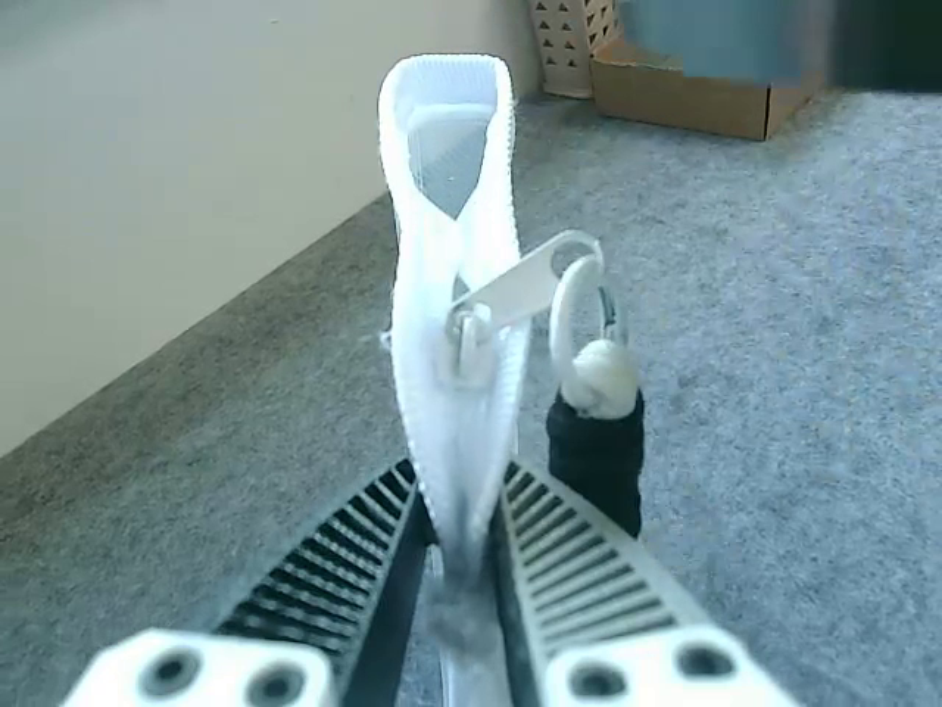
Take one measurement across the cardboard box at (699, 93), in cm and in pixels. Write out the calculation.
Actual size ≈ 21.6 cm
Endpoints: (592, 72), (792, 113)
Apparent size = √((792 − 592)² + (113 − 72)²) = 204 px
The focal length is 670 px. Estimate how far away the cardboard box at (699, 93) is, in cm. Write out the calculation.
Depth = focal length × actual size ÷ apparent size = 670 × 21.6 ÷ 204 = 70.9 cm
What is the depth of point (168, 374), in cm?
57.1
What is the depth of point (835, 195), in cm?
55.3
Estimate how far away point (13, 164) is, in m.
0.496
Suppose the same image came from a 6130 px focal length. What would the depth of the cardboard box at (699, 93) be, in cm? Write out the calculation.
Depth = focal length × actual size ÷ apparent size = 6130 × 21.6 ÷ 204 = 649.1 cm
